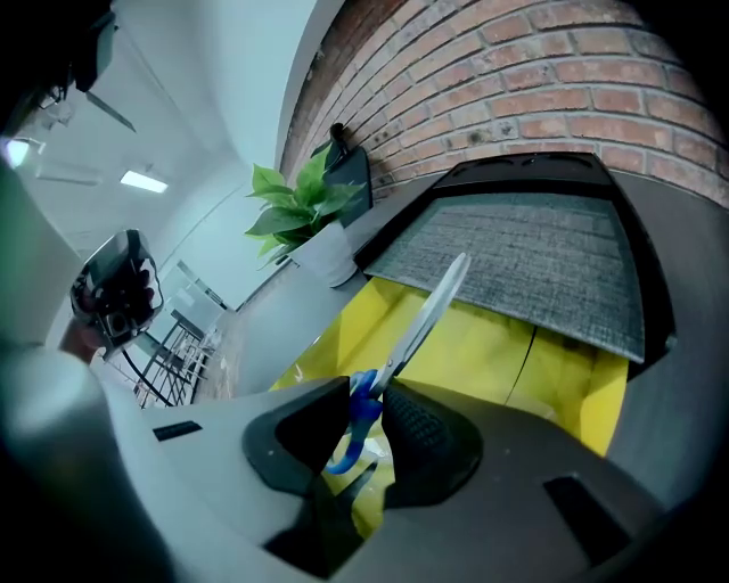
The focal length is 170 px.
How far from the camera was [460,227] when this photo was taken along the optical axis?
133mm

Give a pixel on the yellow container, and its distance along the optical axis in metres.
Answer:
(490, 343), 0.109 metres

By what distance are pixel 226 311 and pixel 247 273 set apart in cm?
140.8

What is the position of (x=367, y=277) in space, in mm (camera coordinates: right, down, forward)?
(0, -16, 171)

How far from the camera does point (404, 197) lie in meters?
0.479

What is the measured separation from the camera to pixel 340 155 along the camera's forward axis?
647 millimetres

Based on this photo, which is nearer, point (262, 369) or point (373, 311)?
point (373, 311)

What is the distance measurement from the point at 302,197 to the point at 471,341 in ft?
0.867

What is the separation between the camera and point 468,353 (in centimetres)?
11.4

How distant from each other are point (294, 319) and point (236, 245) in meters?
3.937

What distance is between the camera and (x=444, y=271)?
111 mm

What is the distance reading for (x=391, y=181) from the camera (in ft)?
2.322

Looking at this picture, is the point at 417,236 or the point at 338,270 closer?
the point at 417,236

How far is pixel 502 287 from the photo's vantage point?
7.9 centimetres

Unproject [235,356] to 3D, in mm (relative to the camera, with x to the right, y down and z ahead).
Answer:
(-1890, 913, 2020)

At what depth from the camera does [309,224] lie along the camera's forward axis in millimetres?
232

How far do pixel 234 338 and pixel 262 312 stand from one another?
9.927 feet

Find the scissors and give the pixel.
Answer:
(422,320)

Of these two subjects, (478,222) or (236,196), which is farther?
(236,196)
